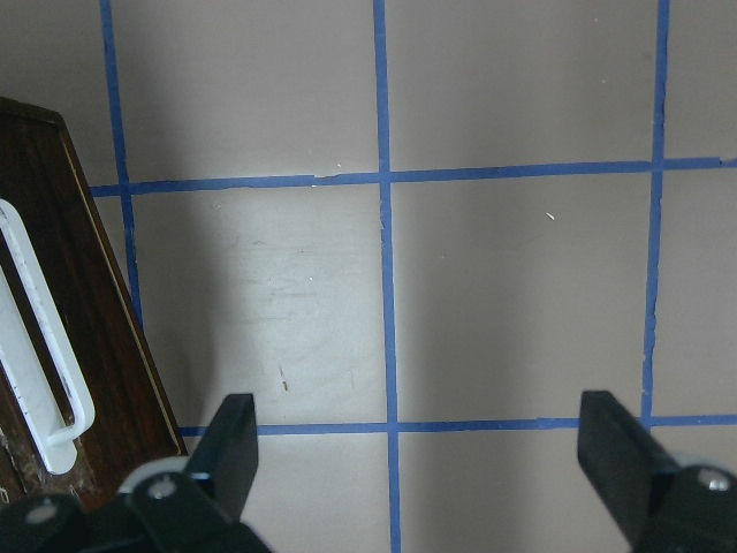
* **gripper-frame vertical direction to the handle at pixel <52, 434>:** down
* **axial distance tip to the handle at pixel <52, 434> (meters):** 0.170
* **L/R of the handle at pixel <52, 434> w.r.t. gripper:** left
